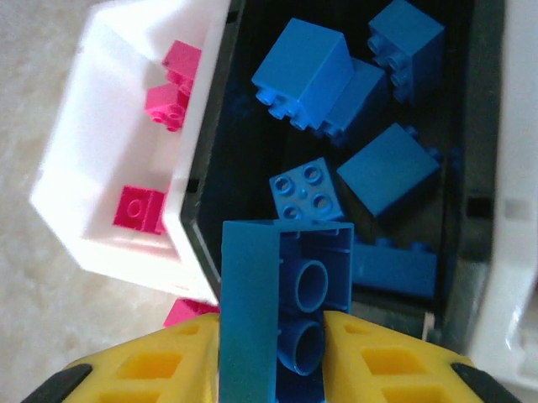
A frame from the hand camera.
Which way, left or right, should the small blue plastic brick at (305, 71) be dragged across the image to reach the blue lego at (392, 168)?
A: left
B: right

B: right

From what you can see, is the small blue plastic brick at (305, 71) too wide to fit between fingers opened to 100 millimeters?
A: No
B: Yes

A: No

Can you tell me if the blue lego at (392, 168) is narrow enough for a gripper that opens to 80 millimeters?
A: Yes
B: No

A: Yes

